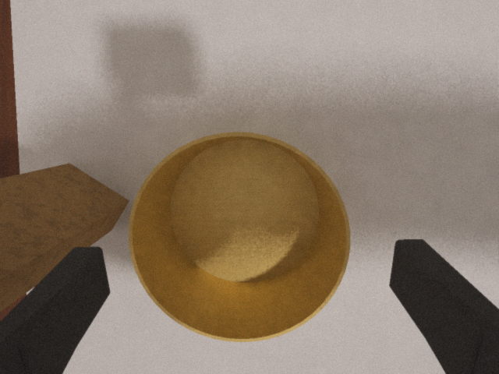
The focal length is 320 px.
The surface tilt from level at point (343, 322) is 0 degrees.
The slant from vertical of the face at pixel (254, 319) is 4 degrees.
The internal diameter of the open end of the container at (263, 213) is 8.5 centimetres.
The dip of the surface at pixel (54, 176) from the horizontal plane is 90 degrees.
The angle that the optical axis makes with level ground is 78 degrees.
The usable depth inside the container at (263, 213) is 4.2 centimetres.
